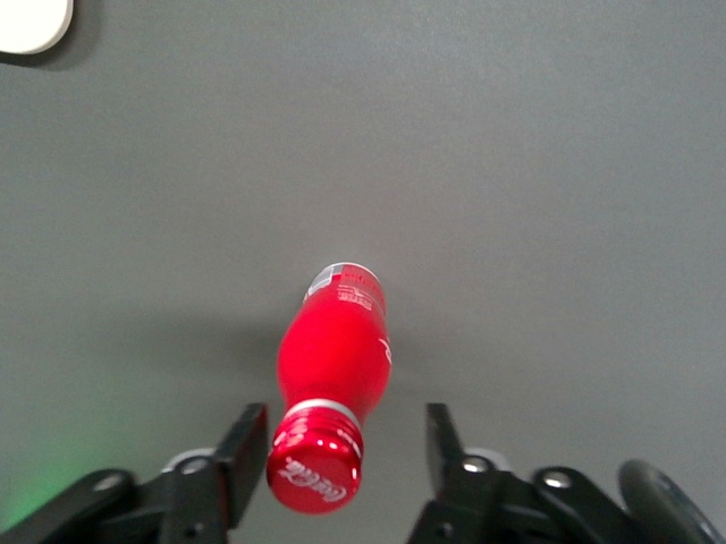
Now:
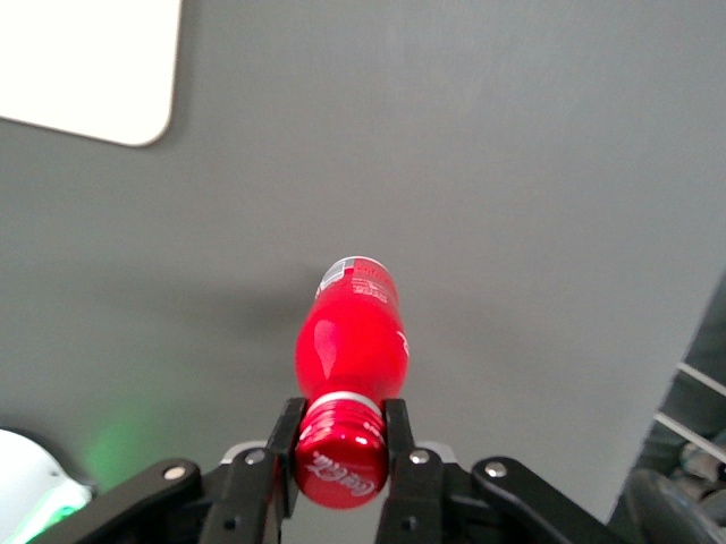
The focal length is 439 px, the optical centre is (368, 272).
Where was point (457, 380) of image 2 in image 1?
[507, 381]
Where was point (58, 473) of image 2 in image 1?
out of view
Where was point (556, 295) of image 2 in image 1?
[636, 254]
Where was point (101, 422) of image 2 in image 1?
[29, 462]
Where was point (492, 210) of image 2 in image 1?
[542, 137]
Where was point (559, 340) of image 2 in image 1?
[644, 318]
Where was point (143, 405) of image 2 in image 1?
[84, 436]
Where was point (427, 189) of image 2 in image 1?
[449, 113]
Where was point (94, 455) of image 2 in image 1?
[21, 509]
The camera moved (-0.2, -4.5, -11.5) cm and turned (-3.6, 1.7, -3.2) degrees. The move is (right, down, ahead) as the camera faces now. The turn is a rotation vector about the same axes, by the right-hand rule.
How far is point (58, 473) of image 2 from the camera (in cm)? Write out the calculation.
Same point in image 1: out of view, so can't triangulate
Estimated depth ~ 45.3 cm
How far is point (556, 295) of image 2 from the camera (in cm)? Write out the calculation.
Same point in image 1: (636, 254)
Lens distortion: small
Corrected for the turn = (636, 254) rotated by (3.6, -1.7, 3.2) degrees = (621, 241)
Parallax in x = 621 - 556 = 65 px
Pixels from centre = 621 - 368 = 253 px
Depth = (focal length * move right - pixels from centre * move ahead) / parallax = (439 * (-0.2) - 253 * (-11.5)) / 65 = (-87.8 - (-2909.5)) / 65 = 2821.7 / 65 = 43.4 cm
